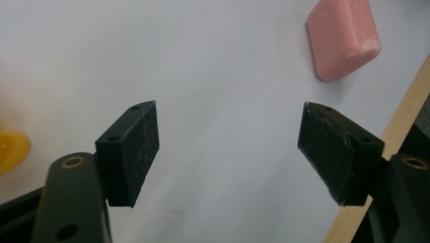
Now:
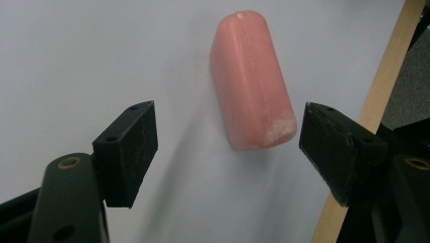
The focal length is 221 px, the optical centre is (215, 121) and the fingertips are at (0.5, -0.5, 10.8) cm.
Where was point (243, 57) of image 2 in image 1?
[349, 1]
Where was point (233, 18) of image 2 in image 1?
out of view
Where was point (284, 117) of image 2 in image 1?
[374, 39]
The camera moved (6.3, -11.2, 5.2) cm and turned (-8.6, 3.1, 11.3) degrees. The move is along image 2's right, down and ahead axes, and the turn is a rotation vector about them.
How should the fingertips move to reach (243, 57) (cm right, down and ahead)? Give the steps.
Same point in image 1: (349, 1)
Lens distortion: small
Without the rotation = (349, 1) rotated by (8.6, -3.1, -11.3) degrees = (316, -67)
Parallax in y = -67 - 57 = -124 px
Pixels from centre = -67 - 121 = -188 px
Depth = (focal length * move down - pixels from centre * move ahead) / parallax = (221 * (-11.2) - (-188) * 5.2) / (-124) = (-2475.2 - (-977.6)) / (-124) = -1497.6 / (-124) = 12.1 cm
Right of the camera = (x - centre x) * depth / focal length = (243 - 215) * 12.1 / 221 = 1.5 cm
Down from the camera = (y - centre y) * depth / focal length = (57 - 121) * 12.1 / 221 = -3.5 cm
From the fingertips = (right, down, depth) - fingertips = (1.5, -3.5, 12.1) - (0.5, -0.5, 10.8) = (1.0, -3.0, 1.3) cm
Between the fingers? no
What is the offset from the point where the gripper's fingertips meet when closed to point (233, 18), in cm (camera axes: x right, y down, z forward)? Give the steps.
Same point in image 1: out of view, so can't triangulate
Depth by eye ~ 12.1 cm
Right of the camera = (x - centre x) * depth / focal length = (233 - 215) * 12.1 / 221 = 1.0 cm
Down from the camera = (y - centre y) * depth / focal length = (18 - 121) * 12.1 / 221 = -5.6 cm
From the fingertips = (right, down, depth) - fingertips = (1.0, -5.6, 12.1) - (0.5, -0.5, 10.8) = (0.5, -5.1, 1.3) cm
Between the fingers? no
